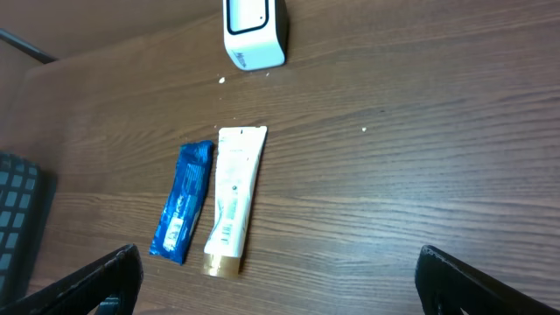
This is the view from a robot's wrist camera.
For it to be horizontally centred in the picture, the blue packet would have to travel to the right.
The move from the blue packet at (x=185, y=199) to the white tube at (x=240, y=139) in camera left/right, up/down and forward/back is 7.6 centimetres to the right, 8.8 centimetres up and 1.8 centimetres forward.
